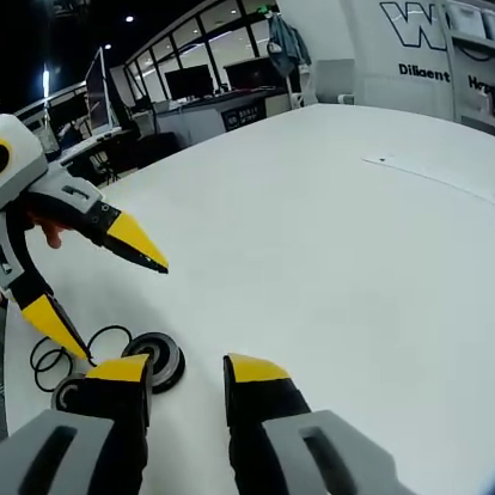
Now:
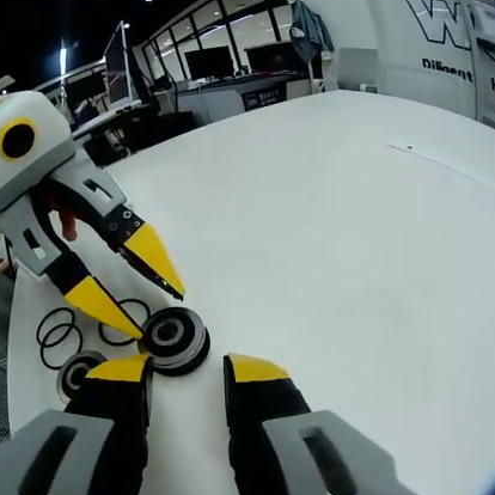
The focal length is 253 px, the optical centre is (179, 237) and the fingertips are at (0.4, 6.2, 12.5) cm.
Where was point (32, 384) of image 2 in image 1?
[28, 404]
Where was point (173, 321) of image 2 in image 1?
[151, 345]
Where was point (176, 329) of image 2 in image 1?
[153, 352]
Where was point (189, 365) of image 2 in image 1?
[167, 383]
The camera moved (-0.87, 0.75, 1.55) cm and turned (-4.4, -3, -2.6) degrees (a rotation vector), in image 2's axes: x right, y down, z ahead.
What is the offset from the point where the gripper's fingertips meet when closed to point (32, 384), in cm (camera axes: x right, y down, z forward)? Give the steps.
In image 1: (28, 404)
Lens distortion: too large to triangulate
Depth: about 14.7 cm
Right of the camera: about -11.3 cm
Down from the camera: about 11.4 cm
From the fingertips = (right, down, depth) - fingertips = (-11.3, 11.4, 14.7) - (0.4, 6.2, 12.5) = (-11.7, 5.2, 2.2) cm
Between the fingers? no
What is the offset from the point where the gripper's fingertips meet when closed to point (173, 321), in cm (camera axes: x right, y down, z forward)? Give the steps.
In image 1: (151, 345)
Lens distortion: too large to triangulate
Depth: about 14.3 cm
Right of the camera: about -0.3 cm
Down from the camera: about 4.9 cm
From the fingertips = (right, down, depth) - fingertips = (-0.3, 4.9, 14.3) - (0.4, 6.2, 12.5) = (-0.7, -1.3, 1.8) cm
Between the fingers? no
